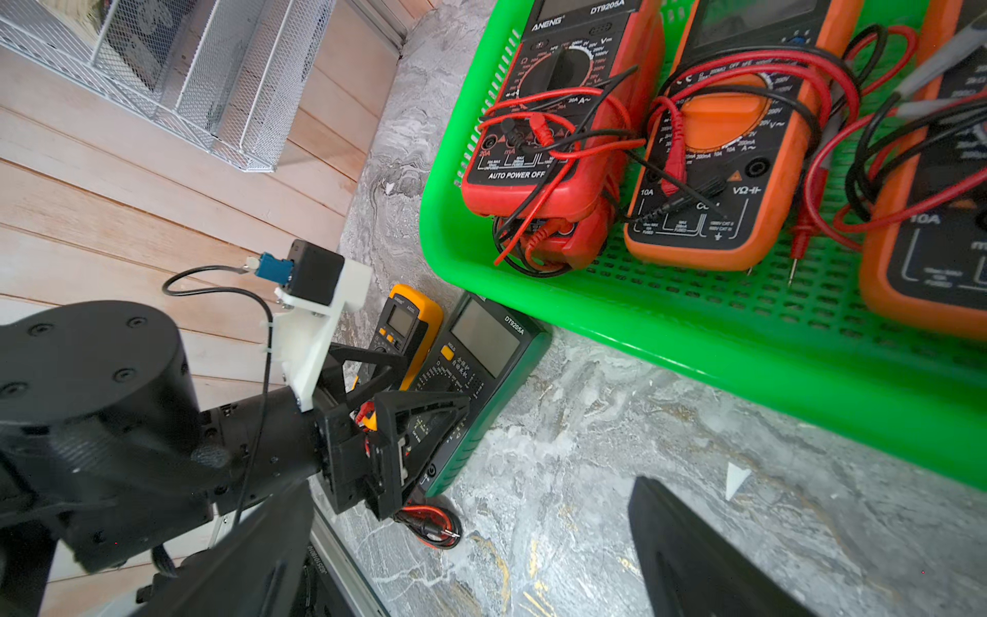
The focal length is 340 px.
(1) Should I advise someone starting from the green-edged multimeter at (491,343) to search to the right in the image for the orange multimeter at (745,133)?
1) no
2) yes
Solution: 2) yes
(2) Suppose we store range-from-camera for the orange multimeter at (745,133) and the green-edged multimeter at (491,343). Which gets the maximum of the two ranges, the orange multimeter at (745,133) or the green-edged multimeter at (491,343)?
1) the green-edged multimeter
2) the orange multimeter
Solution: 1) the green-edged multimeter
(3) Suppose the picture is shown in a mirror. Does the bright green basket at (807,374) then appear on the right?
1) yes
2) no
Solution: 2) no
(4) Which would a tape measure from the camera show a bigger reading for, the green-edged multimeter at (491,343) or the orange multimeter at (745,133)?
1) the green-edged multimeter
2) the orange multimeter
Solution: 1) the green-edged multimeter
